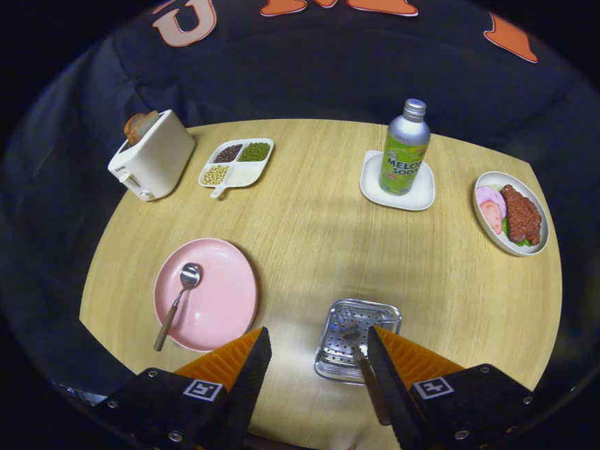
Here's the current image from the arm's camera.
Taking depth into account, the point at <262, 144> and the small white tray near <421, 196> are 362 millimeters apart.
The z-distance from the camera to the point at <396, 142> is 265 millimeters.
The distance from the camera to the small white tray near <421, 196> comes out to 353 millimeters.
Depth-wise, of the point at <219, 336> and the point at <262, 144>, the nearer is the point at <219, 336>.
